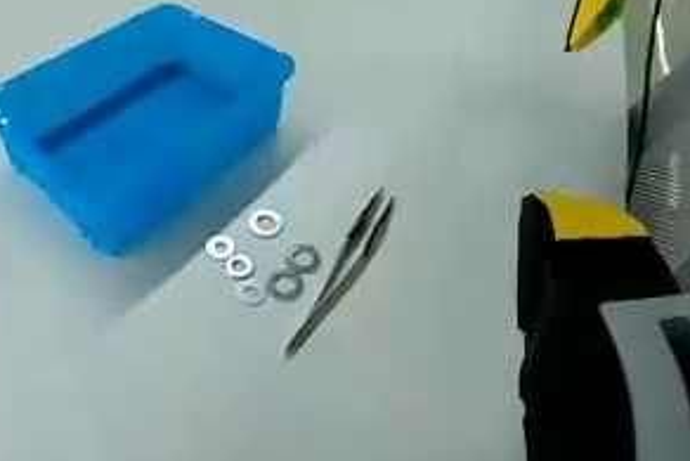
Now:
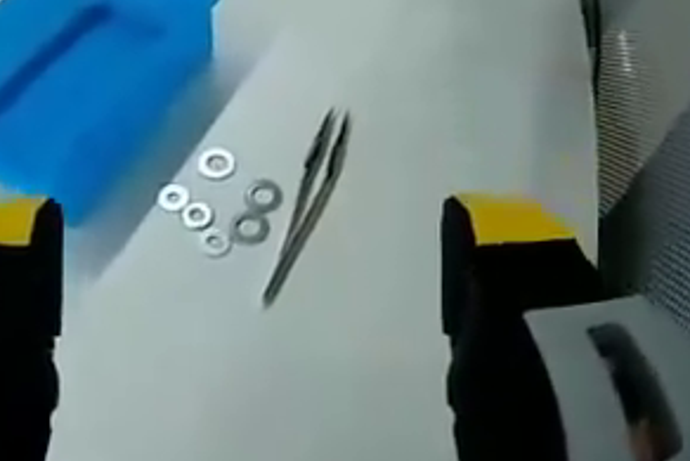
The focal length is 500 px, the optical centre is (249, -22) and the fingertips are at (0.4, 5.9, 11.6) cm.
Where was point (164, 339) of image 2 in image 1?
[188, 370]
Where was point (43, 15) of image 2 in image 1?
[124, 62]
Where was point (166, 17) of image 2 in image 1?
[239, 84]
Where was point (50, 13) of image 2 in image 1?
[131, 61]
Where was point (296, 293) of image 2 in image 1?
[323, 348]
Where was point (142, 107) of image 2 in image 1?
[205, 163]
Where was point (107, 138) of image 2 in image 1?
[168, 185]
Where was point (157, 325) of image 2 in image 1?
[184, 357]
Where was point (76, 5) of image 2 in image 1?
[156, 59]
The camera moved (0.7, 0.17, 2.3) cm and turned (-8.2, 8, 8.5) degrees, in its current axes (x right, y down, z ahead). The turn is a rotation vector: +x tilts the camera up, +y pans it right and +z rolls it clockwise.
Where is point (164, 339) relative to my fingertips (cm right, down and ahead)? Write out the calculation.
In image 1: (188, 370)
Lens distortion: too large to triangulate
Depth by eye ~ 17.1 cm
Right of the camera ~ -3.6 cm
Down from the camera ~ 15.4 cm
Offset = (right, down, depth) - fingertips = (-3.6, 15.4, 17.1) - (0.4, 5.9, 11.6) = (-4.0, 9.5, 5.5) cm
Would the fingertips close on that exact spot? no
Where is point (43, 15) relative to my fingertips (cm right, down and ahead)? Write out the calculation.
In image 1: (124, 62)
Lens distortion: too large to triangulate
Depth by eye ~ 31.7 cm
Right of the camera ~ -13.9 cm
Down from the camera ~ 2.5 cm
Offset = (right, down, depth) - fingertips = (-13.9, 2.5, 31.7) - (0.4, 5.9, 11.6) = (-14.3, -3.4, 20.1) cm
Would the fingertips close on that exact spot? no
